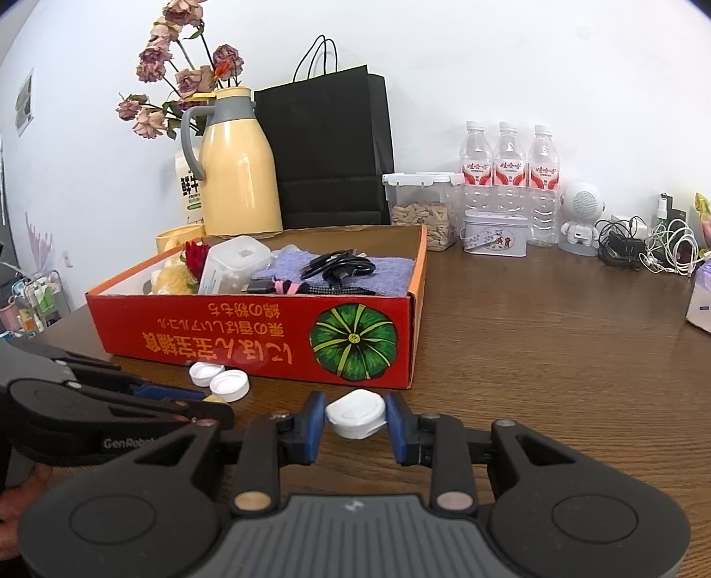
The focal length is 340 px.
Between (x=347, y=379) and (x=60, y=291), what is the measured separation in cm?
191.1

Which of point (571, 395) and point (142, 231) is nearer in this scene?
point (571, 395)

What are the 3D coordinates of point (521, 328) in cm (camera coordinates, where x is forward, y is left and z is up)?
(29.5, -15.6, -3.5)

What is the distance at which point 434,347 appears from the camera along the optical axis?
28.1 centimetres

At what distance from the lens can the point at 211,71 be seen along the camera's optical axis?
51.1 centimetres

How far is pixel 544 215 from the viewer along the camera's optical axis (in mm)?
536

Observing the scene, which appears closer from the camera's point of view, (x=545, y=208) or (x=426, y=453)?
(x=426, y=453)

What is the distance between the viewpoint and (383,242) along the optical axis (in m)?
0.421

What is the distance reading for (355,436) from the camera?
129mm

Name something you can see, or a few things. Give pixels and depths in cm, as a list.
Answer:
- white lid (355, 412): 13.3 cm
- black bag (326, 156): 58.2 cm

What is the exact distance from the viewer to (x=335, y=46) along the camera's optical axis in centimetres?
58.8

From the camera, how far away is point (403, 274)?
310 millimetres

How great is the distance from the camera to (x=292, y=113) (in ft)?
1.907

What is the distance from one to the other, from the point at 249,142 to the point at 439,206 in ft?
1.060

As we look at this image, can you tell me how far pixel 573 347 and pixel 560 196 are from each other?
1.286 feet

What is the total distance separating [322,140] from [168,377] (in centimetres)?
47.6

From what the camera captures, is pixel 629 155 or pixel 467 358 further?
pixel 629 155

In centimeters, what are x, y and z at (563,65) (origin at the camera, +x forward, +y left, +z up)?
(45.5, -38.6, 43.2)
